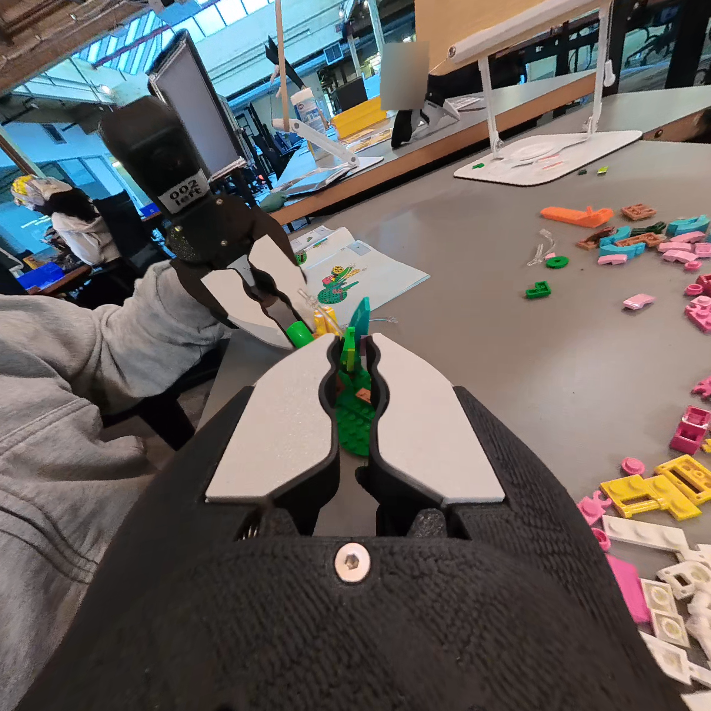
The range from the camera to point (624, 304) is 20 cm.
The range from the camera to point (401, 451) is 7 cm.
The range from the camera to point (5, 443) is 20 cm.
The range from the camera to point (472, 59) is 43 cm.
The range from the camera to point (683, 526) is 12 cm.
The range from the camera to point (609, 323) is 20 cm.
